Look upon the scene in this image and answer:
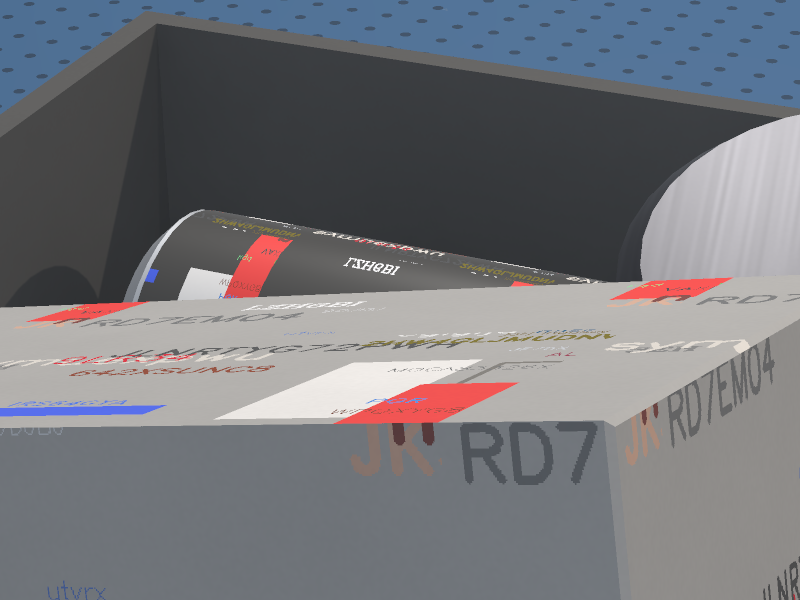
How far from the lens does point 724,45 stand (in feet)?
2.192

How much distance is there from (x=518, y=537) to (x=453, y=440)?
0.038 ft

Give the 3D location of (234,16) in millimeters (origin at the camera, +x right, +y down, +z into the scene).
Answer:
(-49, -85, 693)

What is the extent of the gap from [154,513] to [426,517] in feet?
0.106

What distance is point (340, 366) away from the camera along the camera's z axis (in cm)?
27.3

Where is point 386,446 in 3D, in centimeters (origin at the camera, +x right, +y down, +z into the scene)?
(-0.1, 1.5, 23.4)

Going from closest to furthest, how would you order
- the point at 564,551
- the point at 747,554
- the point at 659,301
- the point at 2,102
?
the point at 564,551 → the point at 747,554 → the point at 659,301 → the point at 2,102

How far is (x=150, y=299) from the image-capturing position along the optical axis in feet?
1.421

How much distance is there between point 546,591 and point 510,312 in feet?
0.259

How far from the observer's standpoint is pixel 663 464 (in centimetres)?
23.5

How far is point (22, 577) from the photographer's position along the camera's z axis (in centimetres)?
25.7

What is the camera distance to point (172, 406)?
257 mm

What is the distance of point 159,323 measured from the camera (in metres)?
0.329

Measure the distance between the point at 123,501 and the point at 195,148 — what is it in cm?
25.2

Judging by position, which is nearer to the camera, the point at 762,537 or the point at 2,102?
the point at 762,537

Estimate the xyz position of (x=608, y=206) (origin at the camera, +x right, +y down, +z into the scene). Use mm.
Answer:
(41, -19, 462)

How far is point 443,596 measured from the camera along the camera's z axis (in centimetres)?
23.4

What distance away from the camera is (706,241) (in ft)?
1.212

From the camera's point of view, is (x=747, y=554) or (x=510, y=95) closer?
(x=747, y=554)

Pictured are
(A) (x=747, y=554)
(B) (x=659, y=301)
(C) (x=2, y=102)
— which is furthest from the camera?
(C) (x=2, y=102)

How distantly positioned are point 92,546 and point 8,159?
0.199m

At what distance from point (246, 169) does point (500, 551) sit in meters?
0.271

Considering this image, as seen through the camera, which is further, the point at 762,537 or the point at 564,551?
the point at 762,537
